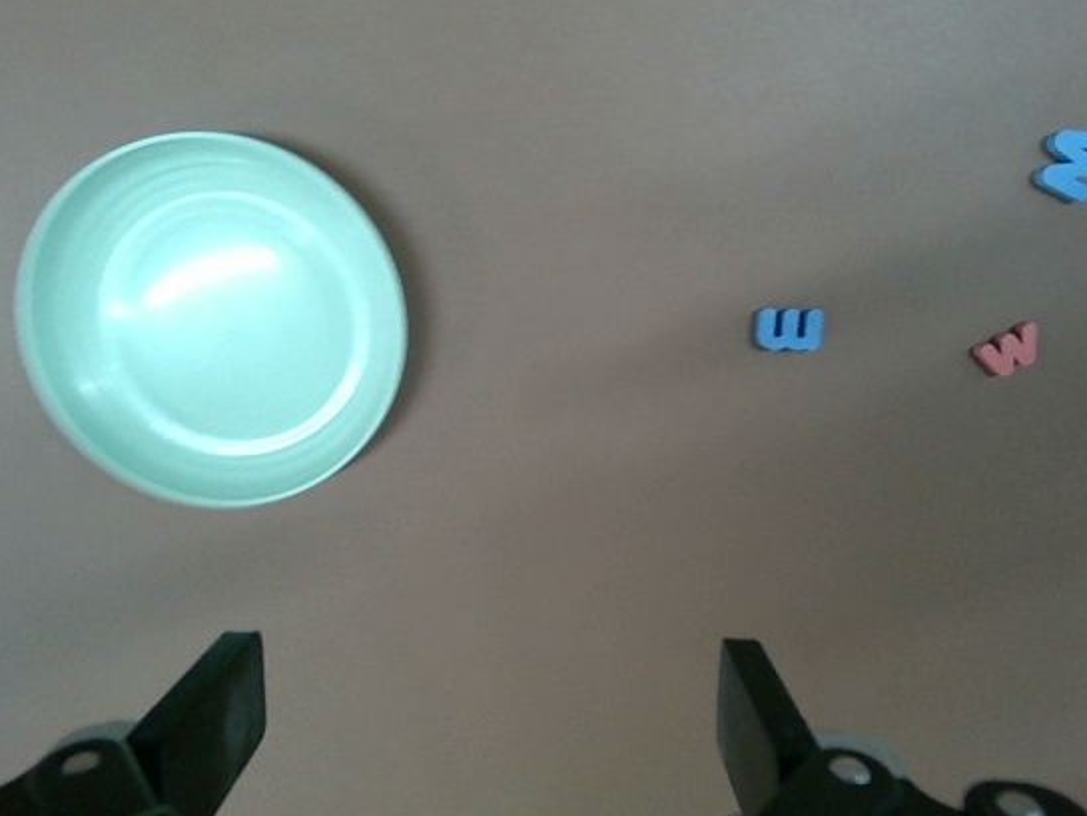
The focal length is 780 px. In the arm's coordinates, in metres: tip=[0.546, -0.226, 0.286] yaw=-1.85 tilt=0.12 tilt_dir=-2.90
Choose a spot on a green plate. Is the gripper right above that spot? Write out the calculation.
Green plate: at (214, 316)
Going straight down, the gripper lands at: (495, 397)
Offset right in the image ≈ -0.153 m
Offset up in the image ≈ 0.053 m
Image right, in the arm's axes = (cos(yaw), sin(yaw)) = (cos(-1.85), sin(-1.85)) = (-0.276, -0.961)
Image up, in the arm's axes = (-sin(yaw), cos(yaw)) = (0.961, -0.276)
Move = offset right · image right + offset up · image up = -0.153 · (-0.276, -0.961) + 0.053 · (0.961, -0.276) = (0.093, 0.132) m
Goal = tip + move = (0.546, -0.226) + (0.093, 0.132) = (0.639, -0.094) m
Distance to move = √(0.093² + 0.132²) = 0.161 m
Lined up (within 0.02 m)? 0.161 ≥ 0.02, so no
